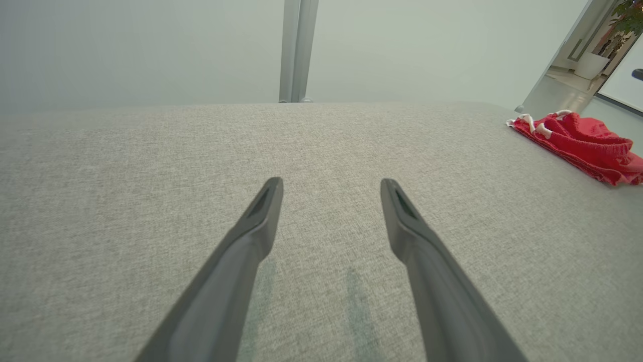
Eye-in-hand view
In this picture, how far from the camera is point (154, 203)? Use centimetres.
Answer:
15.0 cm.
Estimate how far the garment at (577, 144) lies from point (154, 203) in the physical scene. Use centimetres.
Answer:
47.2 cm or so.
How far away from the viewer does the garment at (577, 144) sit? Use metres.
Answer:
I'd estimate 0.306 m.
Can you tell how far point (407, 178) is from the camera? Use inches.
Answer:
8.4 in or so.
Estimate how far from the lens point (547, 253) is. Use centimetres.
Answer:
The depth is 17.5 cm.
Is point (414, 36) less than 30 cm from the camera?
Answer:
no
